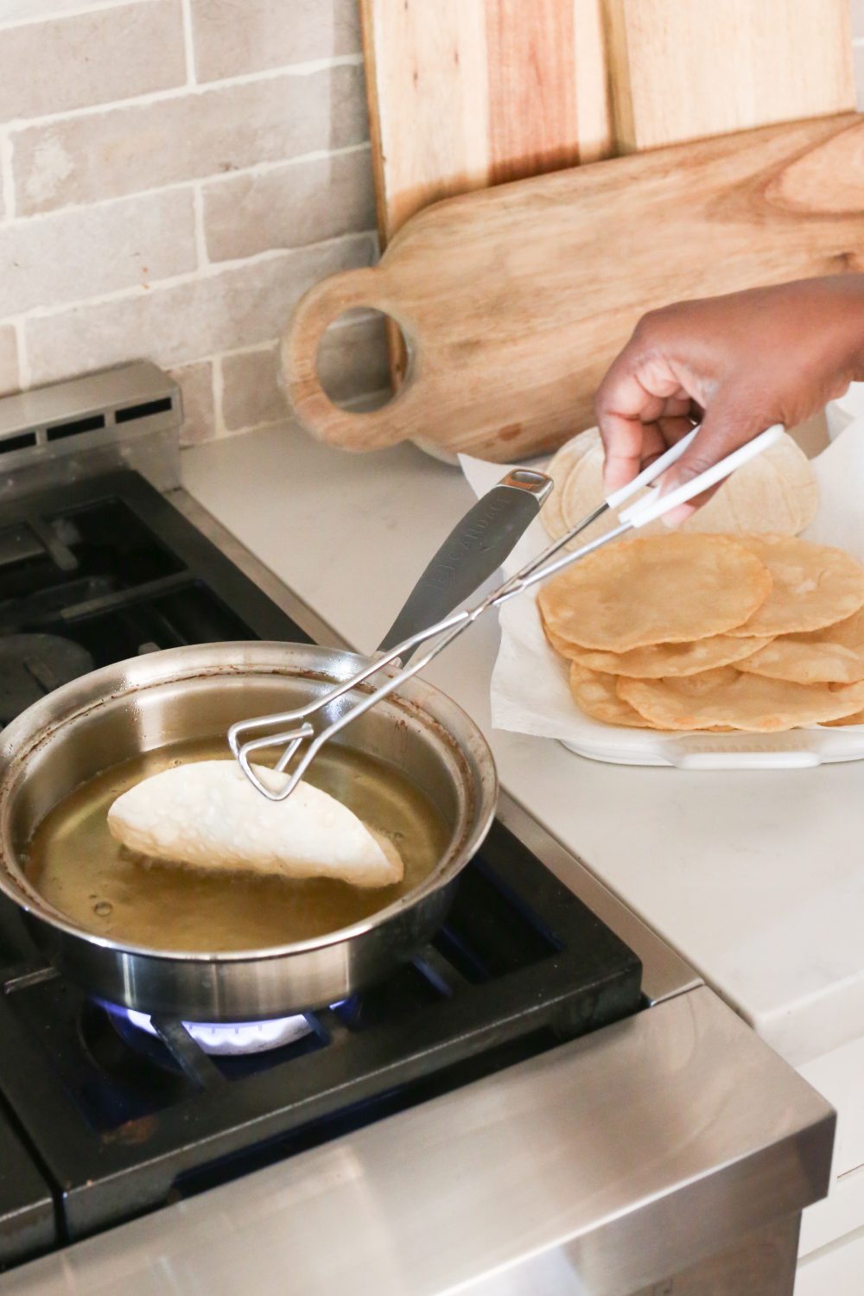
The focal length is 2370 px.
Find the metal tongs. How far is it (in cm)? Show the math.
Position in the image: (477, 611)
Opposite edges: (244, 766), (780, 424)
Apparent size = √((780 - 244)² + (766 - 424)²) = 636 px
True size ≈ 28.5 cm
Depth = focal length × true size / apparent size = 2370 × 28.5 / 636 = 106.2 cm
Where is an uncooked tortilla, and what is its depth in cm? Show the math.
Position in the image: (250, 827)
Opposite edges: (116, 801), (401, 858)
Apparent size = √((401 - 116)² + (858 - 801)²) = 291 px
True size ≈ 12.3 cm
Depth = focal length × true size / apparent size = 2370 × 12.3 / 291 = 100.2 cm
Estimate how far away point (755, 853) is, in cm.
109.8
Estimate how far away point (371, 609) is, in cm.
128.4
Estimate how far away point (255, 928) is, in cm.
97.4
